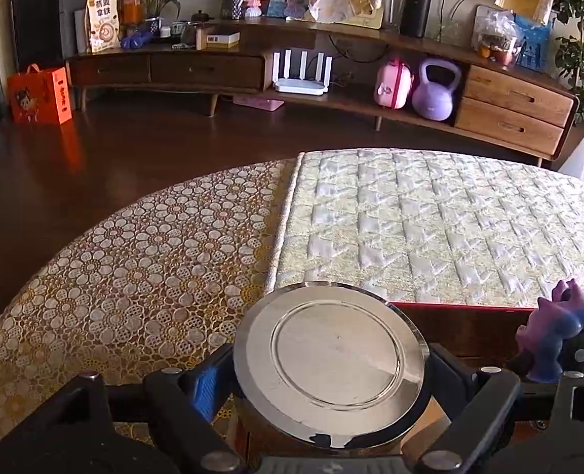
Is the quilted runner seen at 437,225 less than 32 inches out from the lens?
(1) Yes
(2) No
(1)
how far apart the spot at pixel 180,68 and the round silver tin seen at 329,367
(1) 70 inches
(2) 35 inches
(1)
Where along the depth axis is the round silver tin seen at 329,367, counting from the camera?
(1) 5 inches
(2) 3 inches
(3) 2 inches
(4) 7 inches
(1)
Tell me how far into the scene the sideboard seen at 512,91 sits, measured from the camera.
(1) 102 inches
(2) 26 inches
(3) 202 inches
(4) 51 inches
(4)
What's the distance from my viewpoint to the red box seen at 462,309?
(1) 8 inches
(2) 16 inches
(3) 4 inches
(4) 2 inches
(1)
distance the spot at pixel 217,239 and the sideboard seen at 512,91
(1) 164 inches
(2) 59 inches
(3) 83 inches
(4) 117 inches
(2)
